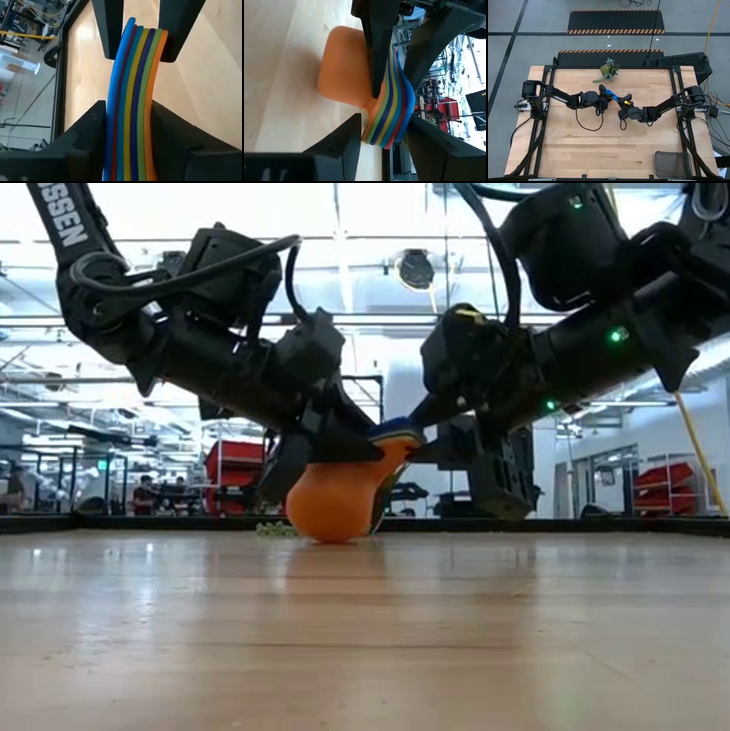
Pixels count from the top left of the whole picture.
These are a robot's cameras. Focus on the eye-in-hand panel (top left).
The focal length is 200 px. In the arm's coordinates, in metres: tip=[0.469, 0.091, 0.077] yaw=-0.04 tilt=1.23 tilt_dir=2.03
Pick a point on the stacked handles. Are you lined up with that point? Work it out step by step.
Stacked handles: pixel (132, 98)
Going straight down, the gripper lands at: (212, 142)
Error right in the image: about 0.017 m (measured parallel to the ground, though from here the point appears left of the landing spot)
Error up in the image: about -0.003 m
Image right, in the arm's axes = (cos(yaw), sin(yaw)) = (cos(-0.04), sin(-0.04)) = (0.999, -0.040)
Image up, in the arm's axes = (-sin(yaw), cos(yaw)) = (0.040, 0.999)
Move = error right * image right + error up * image up = 0.017 * (0.999, -0.040) + (-0.003) * (0.040, 0.999) = (0.017, -0.004) m
Goal = tip + move = (0.469, 0.091) + (0.017, -0.004) = (0.486, 0.087) m
Length of the move = sqrt(0.017^2 + (-0.004)^2) = 0.017 m
Lined up (within 0.02 m)? 0.017 < 0.02, so yes
